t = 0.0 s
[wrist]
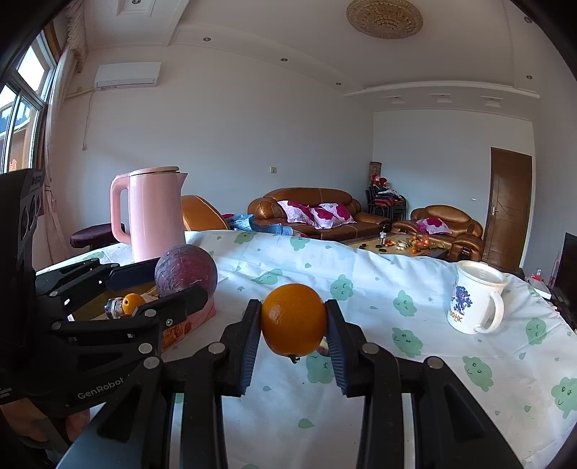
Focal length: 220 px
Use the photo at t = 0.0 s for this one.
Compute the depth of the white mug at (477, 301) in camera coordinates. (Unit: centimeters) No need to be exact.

23 cm

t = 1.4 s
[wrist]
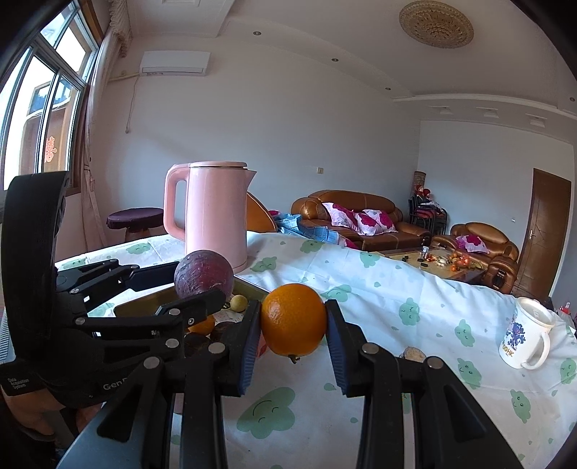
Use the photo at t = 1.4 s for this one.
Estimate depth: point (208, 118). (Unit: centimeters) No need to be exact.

206 cm

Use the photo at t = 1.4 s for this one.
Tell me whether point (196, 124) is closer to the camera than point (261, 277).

no

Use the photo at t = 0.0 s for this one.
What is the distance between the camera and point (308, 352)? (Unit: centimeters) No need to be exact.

10 cm

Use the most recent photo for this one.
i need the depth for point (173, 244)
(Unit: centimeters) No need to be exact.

51 cm

